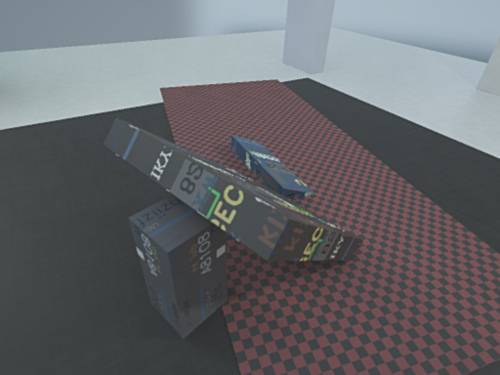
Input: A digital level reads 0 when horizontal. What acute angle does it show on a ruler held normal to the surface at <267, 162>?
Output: 65 deg
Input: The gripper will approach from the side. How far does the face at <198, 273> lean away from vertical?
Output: 0 deg
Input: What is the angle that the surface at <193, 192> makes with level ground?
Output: 50 deg
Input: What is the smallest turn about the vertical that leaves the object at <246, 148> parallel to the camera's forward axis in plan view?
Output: 28 deg
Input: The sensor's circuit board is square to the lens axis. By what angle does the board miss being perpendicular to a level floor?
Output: 36 deg
